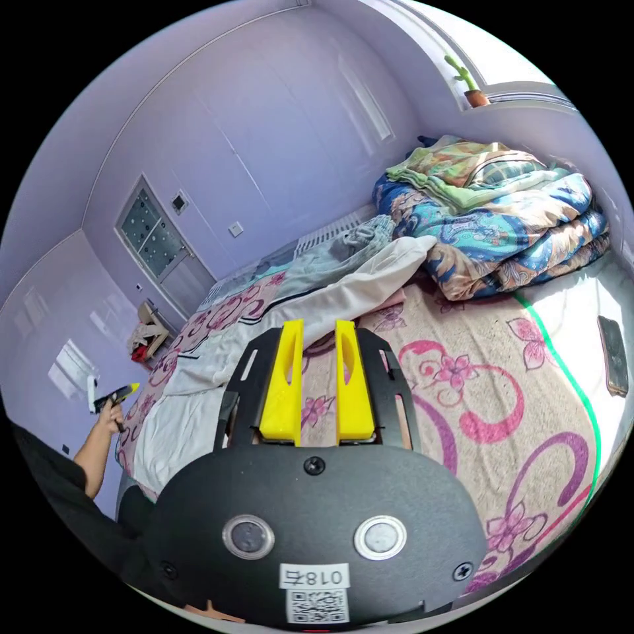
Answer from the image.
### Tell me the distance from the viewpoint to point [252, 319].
68.2 cm.

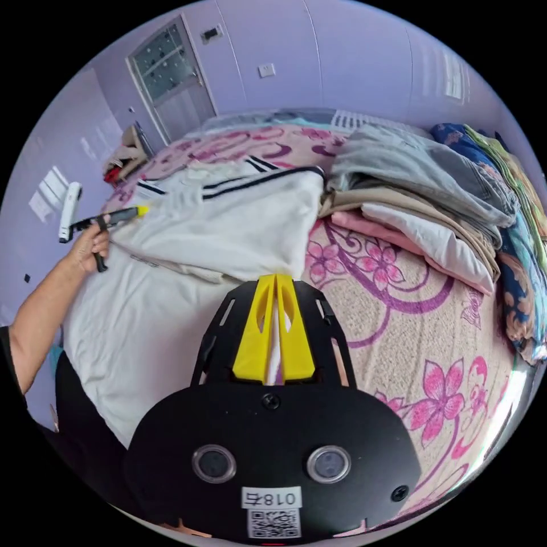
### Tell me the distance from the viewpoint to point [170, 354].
17.6 cm.

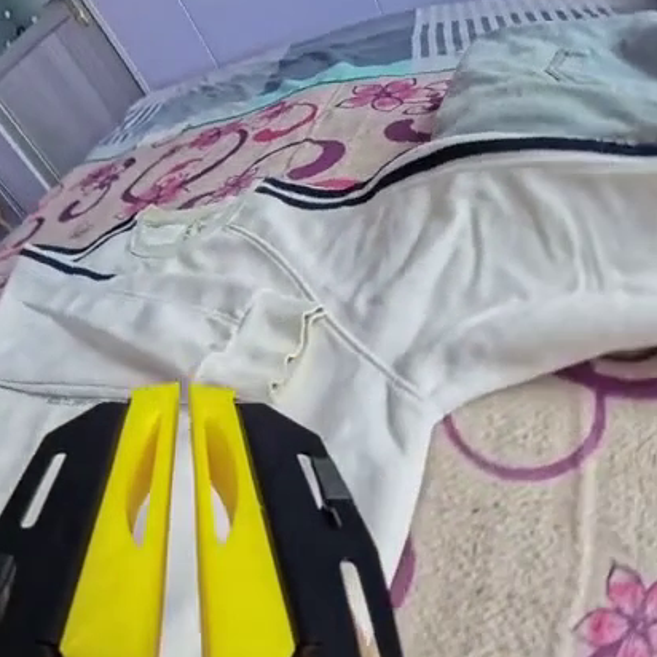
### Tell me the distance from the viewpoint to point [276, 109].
81.0 cm.

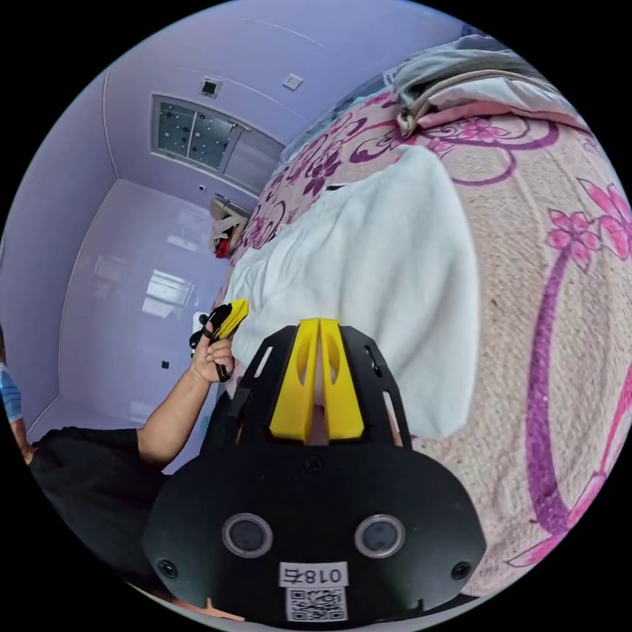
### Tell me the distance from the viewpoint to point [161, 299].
209.2 cm.

